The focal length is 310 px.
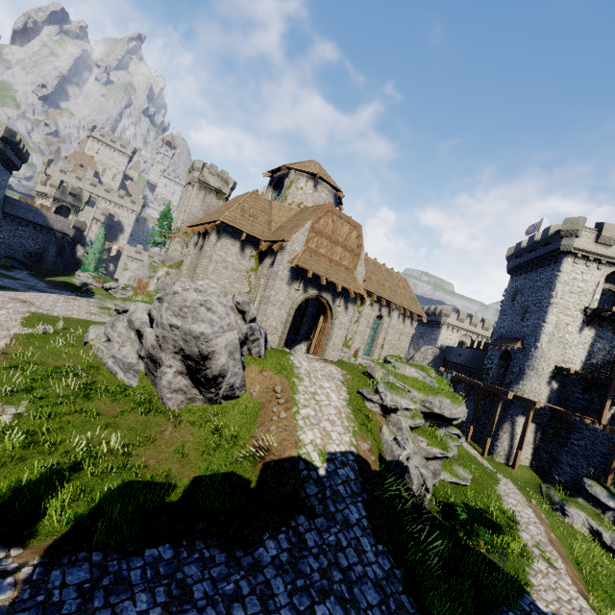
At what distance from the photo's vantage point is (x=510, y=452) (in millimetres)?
26203

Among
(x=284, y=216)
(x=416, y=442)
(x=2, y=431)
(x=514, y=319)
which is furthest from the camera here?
(x=514, y=319)

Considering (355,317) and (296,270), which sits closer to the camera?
(296,270)

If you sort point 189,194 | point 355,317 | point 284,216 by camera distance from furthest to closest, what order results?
1. point 189,194
2. point 355,317
3. point 284,216

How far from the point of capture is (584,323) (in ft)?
91.1

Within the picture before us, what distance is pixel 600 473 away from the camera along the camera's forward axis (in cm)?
2117

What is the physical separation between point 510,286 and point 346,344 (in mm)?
24859

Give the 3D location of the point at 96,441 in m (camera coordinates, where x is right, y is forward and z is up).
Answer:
(-7.04, 10.27, -4.48)

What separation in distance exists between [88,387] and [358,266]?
16.1 metres

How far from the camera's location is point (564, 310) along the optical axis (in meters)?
28.1

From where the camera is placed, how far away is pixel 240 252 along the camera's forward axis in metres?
18.9

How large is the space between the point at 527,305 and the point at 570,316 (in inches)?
175

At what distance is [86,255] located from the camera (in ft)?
186

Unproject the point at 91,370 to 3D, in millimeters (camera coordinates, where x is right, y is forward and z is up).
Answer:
(-10337, 14734, -3016)

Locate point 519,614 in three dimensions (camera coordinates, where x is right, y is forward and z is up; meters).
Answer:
(6.05, 8.77, -8.76)

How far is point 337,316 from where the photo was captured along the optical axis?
20250 millimetres

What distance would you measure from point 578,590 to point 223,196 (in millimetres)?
62884

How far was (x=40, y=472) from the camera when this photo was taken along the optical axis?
26.4ft

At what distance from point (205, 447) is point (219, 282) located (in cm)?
976

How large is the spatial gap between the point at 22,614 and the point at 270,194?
23233 millimetres

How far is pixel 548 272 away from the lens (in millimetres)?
30312

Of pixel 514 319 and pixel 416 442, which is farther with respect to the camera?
pixel 514 319

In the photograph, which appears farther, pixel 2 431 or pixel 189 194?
pixel 189 194
